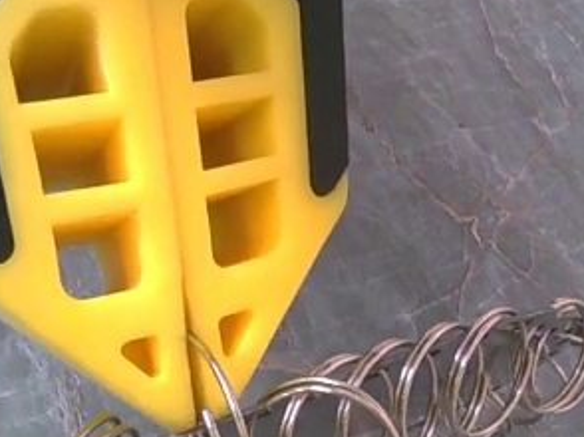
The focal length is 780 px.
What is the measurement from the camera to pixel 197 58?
104 millimetres

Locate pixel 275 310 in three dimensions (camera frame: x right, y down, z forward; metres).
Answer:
(-0.002, 0.013, 0.106)

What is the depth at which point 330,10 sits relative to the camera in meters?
0.100

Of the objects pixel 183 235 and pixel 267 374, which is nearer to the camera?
pixel 183 235

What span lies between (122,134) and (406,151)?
24.0 centimetres

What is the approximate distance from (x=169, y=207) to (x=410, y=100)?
0.256 meters

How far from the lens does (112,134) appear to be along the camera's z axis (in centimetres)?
9.2

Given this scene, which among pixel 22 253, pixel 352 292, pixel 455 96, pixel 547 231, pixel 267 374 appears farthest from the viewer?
pixel 455 96

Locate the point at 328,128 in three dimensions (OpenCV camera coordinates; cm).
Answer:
(0.5, -1.2, 10.4)

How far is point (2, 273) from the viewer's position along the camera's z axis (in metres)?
0.087

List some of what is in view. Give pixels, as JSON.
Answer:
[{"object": "keyring", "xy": [426, 384]}]

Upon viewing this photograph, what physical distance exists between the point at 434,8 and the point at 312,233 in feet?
0.960

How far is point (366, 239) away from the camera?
0.294 m

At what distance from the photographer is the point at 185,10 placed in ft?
0.300

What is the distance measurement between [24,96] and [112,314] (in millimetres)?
29

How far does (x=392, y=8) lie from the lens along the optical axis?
0.367 m

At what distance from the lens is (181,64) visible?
0.303ft

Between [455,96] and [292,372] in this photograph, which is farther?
[455,96]
